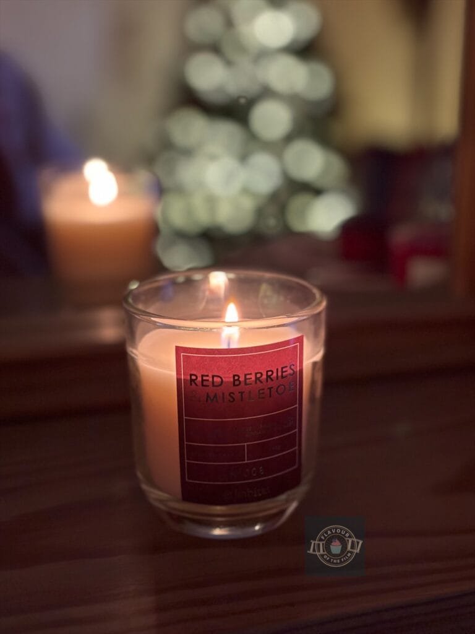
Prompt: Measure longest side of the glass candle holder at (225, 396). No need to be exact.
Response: Around 10cm, longest side.

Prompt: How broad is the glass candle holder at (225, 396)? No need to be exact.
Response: I'd estimate 7cm.

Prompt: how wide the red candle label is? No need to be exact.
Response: Roughly 5cm.

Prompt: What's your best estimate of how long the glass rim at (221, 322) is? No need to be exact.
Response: Somewhere around 8cm.

